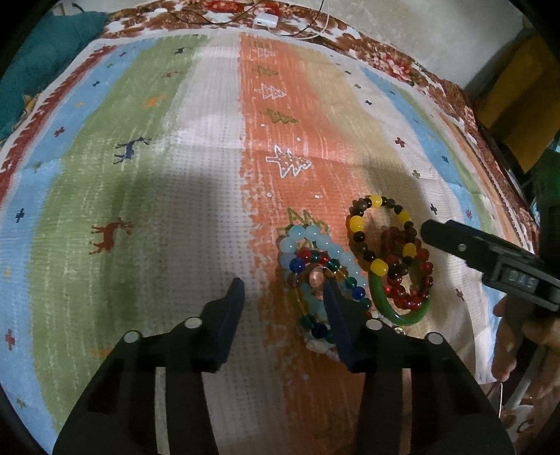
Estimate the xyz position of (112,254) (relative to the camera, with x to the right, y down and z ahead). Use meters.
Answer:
(-0.109, 0.015, 0.105)

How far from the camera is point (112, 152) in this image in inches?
5.23

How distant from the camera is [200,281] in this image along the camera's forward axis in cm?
11.9

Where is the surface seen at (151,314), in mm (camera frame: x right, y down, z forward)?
(-76, 48, 100)

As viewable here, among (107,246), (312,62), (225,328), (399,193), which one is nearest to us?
(225,328)

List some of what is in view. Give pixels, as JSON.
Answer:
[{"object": "blue bracelet", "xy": [316, 265]}]

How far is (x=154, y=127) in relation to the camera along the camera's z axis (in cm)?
15.6

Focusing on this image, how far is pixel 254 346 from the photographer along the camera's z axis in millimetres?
111

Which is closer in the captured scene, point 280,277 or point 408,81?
point 280,277

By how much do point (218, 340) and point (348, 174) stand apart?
18.4 centimetres

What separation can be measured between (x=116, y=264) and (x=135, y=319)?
3.7cm

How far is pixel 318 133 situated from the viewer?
0.708 feet

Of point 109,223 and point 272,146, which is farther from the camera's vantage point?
point 272,146

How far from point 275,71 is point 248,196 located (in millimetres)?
246

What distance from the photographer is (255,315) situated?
4.75 inches

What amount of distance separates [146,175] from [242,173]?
3.00 inches

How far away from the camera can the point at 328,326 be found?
123 millimetres

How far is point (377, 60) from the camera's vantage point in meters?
0.51
